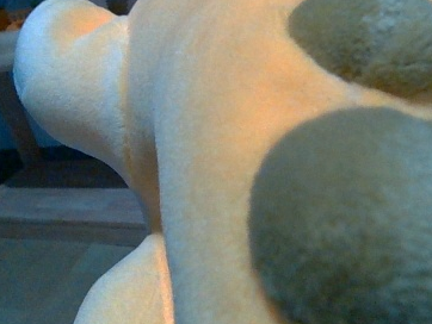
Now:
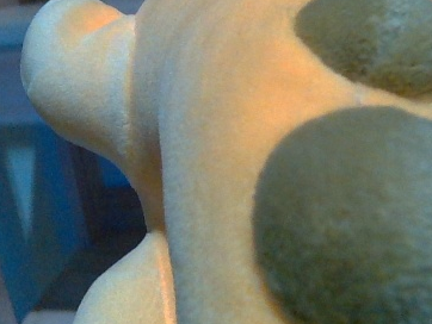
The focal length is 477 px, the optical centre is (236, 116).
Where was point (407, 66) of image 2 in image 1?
moved
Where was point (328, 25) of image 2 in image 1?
moved
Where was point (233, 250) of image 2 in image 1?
moved
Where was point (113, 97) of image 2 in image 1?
moved
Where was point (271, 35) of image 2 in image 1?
moved
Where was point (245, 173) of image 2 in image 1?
moved
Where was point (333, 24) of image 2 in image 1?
moved
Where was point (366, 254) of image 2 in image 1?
on the gripper
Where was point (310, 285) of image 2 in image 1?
on the gripper
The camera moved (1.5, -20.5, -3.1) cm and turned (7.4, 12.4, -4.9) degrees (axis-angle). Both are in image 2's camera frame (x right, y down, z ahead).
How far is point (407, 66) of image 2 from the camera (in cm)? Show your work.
Match in image 1: it moved, so can't triangulate
Depth by eye ~ 6.1 cm
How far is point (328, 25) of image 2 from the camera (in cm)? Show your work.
Match in image 1: it moved, so can't triangulate
Depth by eye ~ 6.5 cm
